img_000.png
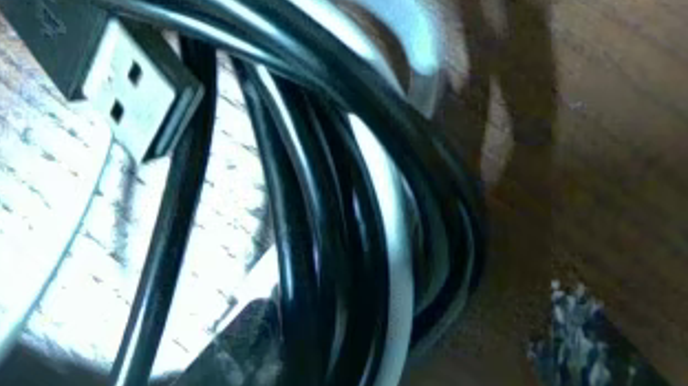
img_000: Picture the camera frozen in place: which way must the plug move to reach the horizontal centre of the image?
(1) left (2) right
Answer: 2
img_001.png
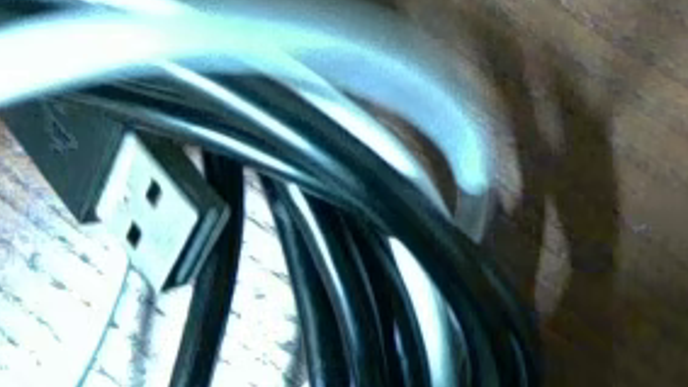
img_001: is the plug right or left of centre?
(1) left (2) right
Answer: 1
